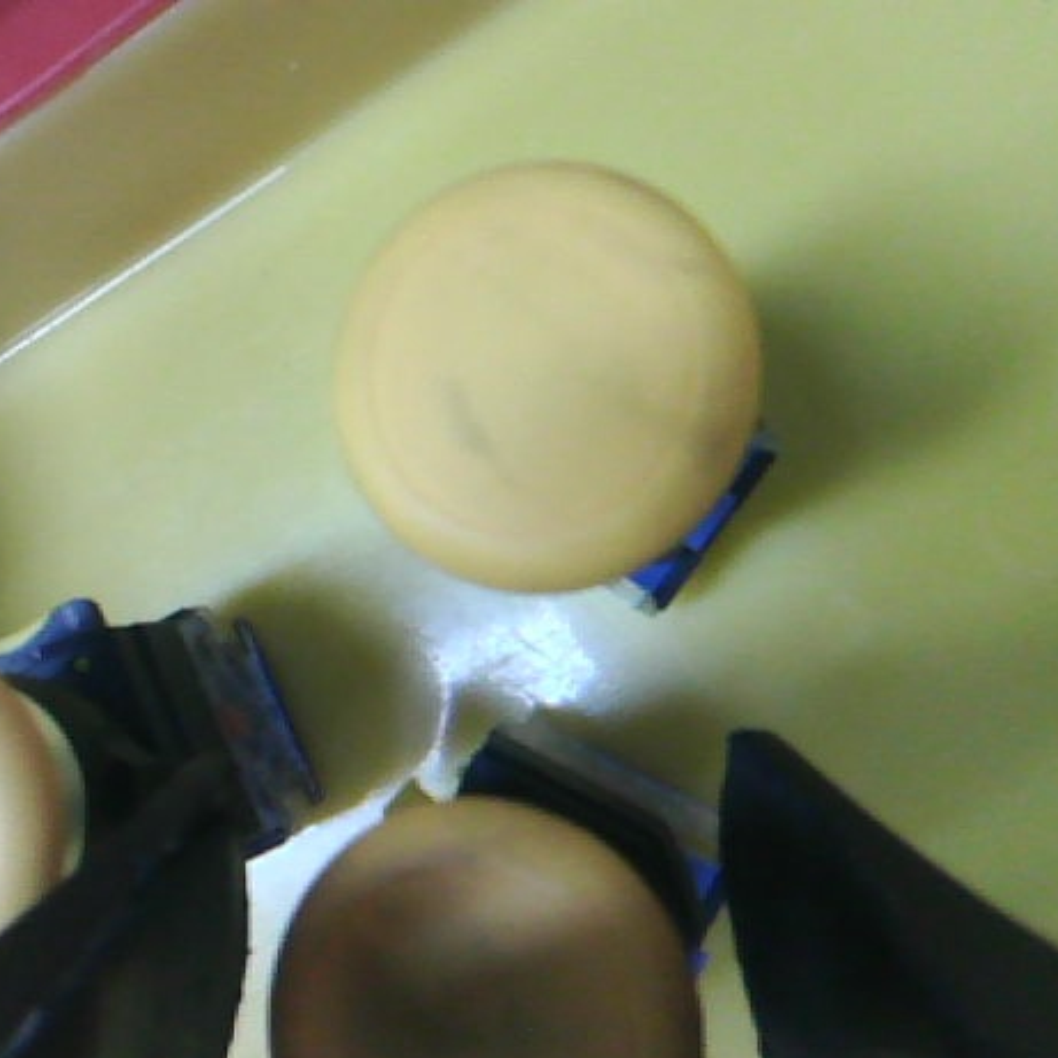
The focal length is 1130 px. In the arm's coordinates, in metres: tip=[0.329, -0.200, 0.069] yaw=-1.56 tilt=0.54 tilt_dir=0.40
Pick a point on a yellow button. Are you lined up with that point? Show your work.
Yellow button: pixel (547, 372)
Going straight down, the gripper lands at: (498, 834)
Error right in the picture ≈ 0.010 m
Error up in the picture ≈ 0.042 m
Picture right, in the arm's axes = (cos(yaw), sin(yaw)) = (cos(-1.56), sin(-1.56)) = (0.011, -1.000)
Picture up, in the arm's axes = (-sin(yaw), cos(yaw)) = (1.000, 0.011)
Move = error right · picture right + error up · picture up = 0.010 · (0.011, -1.000) + 0.042 · (1.000, 0.011) = (0.042, -0.010) m
Goal = tip + move = (0.329, -0.200) + (0.042, -0.010) = (0.371, -0.210) m
Length of the move = √(0.042² + (-0.010)²) = 0.043 m
Lined up (within 0.02 m)? 0.043 ≥ 0.02, so no
